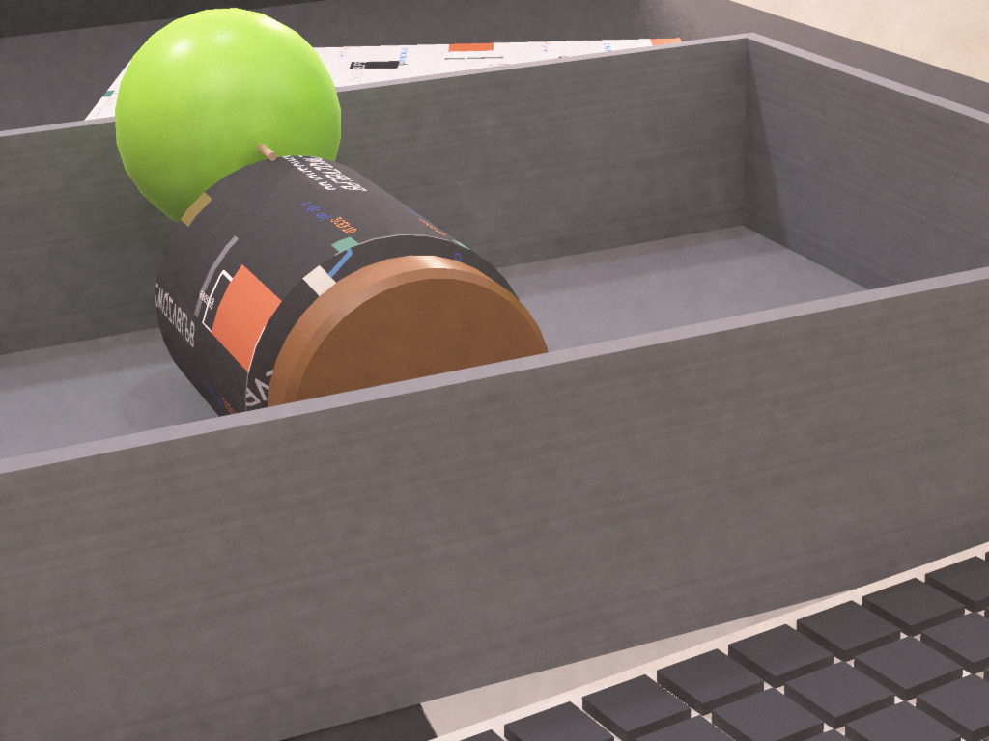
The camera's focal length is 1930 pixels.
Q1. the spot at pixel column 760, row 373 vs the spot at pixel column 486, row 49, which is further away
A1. spot at pixel column 486, row 49

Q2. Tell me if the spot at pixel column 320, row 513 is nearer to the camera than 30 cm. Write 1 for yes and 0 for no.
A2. 0

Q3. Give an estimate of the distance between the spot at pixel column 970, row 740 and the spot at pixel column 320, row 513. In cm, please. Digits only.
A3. 14.0

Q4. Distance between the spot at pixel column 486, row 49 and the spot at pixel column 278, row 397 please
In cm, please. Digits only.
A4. 60.4

